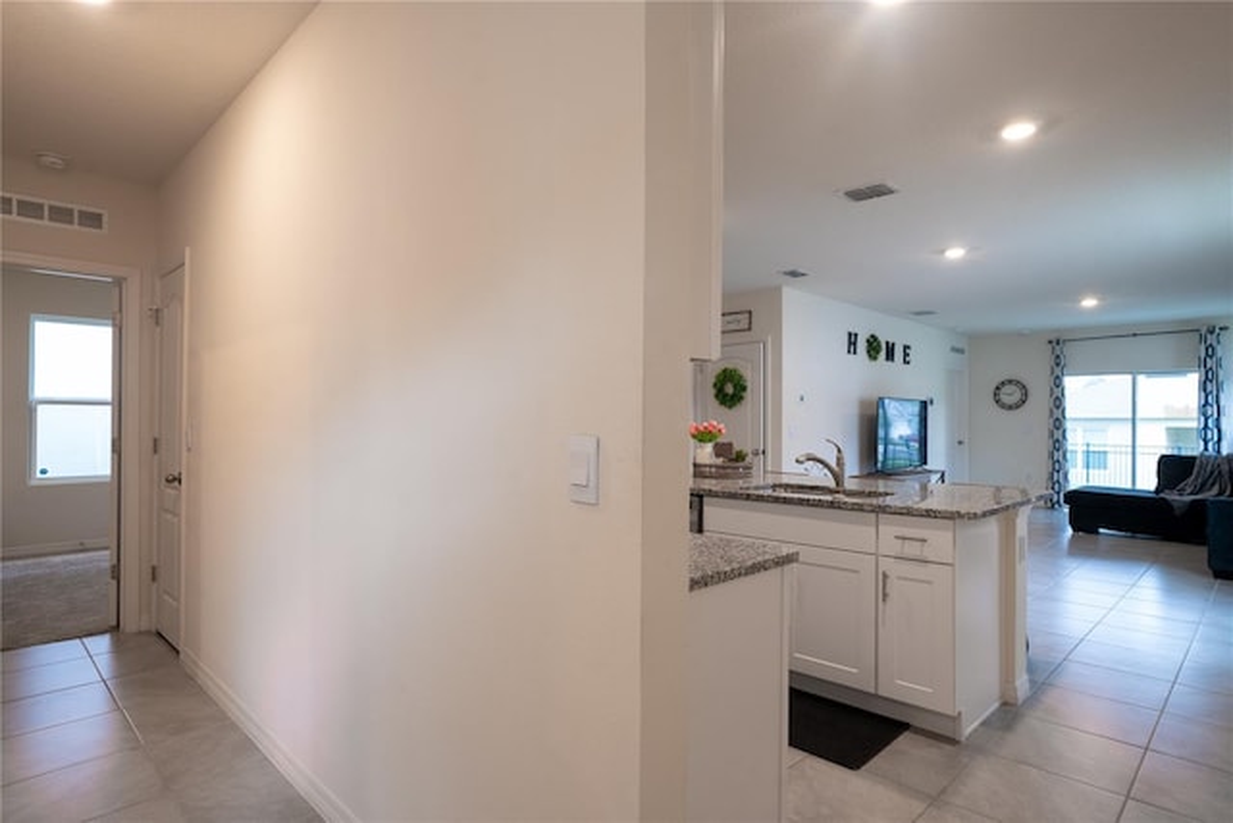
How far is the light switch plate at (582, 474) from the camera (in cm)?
112.0
